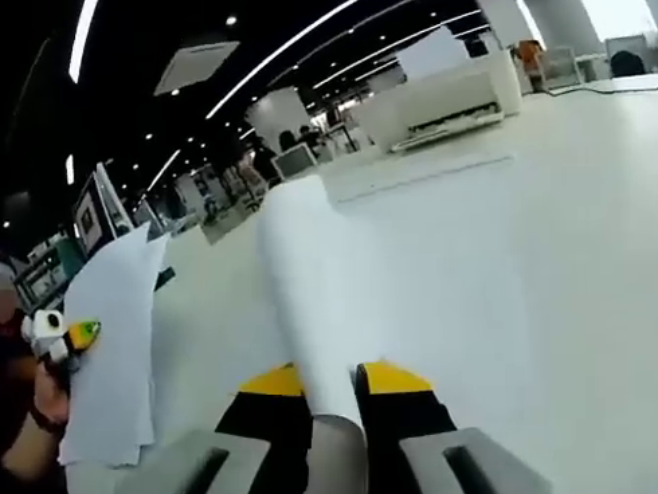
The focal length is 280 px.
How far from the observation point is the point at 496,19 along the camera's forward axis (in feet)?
10.151

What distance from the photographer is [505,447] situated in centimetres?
7.0

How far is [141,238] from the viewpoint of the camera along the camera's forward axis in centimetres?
30.7

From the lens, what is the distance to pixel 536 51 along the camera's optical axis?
1.588 meters

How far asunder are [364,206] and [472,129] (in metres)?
0.340

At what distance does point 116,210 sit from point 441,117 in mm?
3542

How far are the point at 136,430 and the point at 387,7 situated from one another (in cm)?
558.6

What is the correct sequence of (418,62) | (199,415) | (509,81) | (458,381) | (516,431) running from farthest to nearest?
(418,62), (509,81), (199,415), (458,381), (516,431)

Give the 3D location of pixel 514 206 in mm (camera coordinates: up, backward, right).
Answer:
(34, -204, 159)

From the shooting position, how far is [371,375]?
0.308 ft

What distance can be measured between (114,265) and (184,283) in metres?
0.260

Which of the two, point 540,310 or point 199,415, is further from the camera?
point 199,415

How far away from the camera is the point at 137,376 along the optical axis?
184 mm

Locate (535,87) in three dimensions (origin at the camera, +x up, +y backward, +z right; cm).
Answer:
(162.5, -199.6, 212.5)

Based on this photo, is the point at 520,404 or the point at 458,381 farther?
the point at 458,381

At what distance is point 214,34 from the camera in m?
2.392

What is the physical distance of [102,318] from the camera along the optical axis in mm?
239
